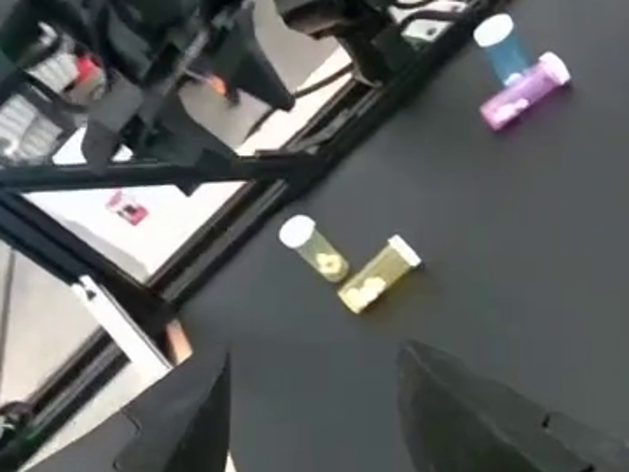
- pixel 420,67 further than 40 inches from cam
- no
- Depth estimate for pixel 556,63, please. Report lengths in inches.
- 17.6 inches
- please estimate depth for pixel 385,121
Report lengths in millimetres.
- 566 millimetres
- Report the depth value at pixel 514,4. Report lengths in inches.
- 22.0 inches
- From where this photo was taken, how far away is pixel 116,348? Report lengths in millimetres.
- 587 millimetres
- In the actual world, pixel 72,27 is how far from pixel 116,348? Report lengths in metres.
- 0.353 metres
